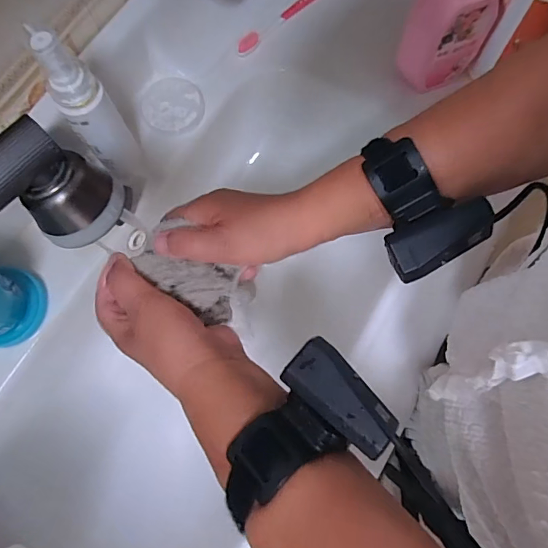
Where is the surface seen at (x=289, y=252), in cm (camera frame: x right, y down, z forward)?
(1.1, -1.6, 31.2)

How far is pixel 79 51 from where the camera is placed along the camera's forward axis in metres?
0.461

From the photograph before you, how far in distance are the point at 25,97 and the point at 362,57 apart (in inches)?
15.27

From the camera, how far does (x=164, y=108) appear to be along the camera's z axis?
1.679 ft

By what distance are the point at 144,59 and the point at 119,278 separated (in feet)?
1.056

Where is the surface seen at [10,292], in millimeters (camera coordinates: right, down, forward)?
(-253, 18, 418)

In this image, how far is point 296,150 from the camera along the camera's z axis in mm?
579

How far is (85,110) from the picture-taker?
15.47 inches

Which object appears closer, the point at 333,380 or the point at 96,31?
the point at 333,380

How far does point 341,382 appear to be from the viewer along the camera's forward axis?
24.7 cm

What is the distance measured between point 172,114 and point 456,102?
1.108 ft

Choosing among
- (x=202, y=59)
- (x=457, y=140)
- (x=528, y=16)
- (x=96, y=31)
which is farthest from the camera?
(x=202, y=59)

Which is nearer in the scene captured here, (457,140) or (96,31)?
(457,140)

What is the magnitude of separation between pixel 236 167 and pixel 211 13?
183mm

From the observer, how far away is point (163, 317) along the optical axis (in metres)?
0.285

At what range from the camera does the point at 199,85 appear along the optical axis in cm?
53.5

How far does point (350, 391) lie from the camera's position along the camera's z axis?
245 mm

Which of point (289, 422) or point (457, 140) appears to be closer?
point (289, 422)

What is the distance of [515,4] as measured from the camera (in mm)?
418

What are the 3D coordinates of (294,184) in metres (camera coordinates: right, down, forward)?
(0.028, -0.123, 0.598)

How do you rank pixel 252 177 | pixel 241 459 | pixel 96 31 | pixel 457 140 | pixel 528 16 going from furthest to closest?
pixel 252 177, pixel 96 31, pixel 528 16, pixel 457 140, pixel 241 459

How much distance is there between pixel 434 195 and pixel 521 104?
2.81 inches

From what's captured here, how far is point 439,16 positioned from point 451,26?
1.6 centimetres
